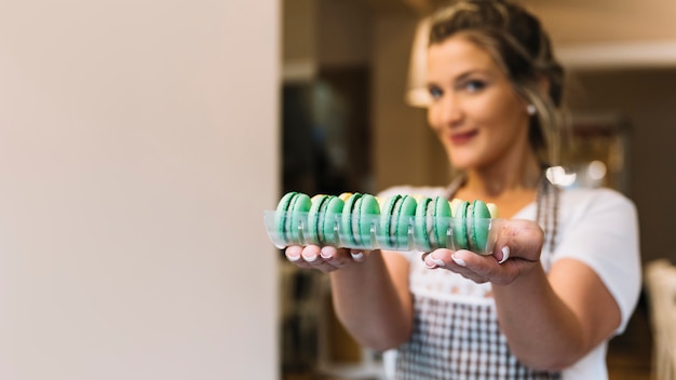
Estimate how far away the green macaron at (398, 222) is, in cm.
60.1
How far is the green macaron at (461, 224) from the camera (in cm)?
58.8
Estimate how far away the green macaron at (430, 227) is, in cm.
59.1
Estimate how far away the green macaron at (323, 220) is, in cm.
61.8
